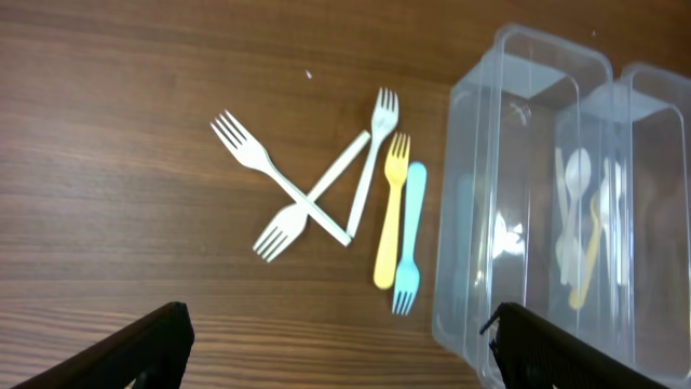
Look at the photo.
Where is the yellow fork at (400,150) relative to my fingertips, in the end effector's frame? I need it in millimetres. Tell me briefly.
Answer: Go 58 mm right, 51 mm down and 289 mm forward.
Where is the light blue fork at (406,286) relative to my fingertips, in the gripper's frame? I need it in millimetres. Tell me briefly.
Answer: It's 61 mm right, 163 mm down and 202 mm forward.
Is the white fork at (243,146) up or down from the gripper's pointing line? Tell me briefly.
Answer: It's down in the gripper's frame.
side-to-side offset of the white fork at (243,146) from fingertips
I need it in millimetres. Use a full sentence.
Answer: In the left-right direction, the white fork at (243,146) is displaced from the claw by 98 mm left.
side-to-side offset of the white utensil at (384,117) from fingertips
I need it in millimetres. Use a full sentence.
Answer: In the left-right direction, the white utensil at (384,117) is displaced from the claw by 41 mm right.
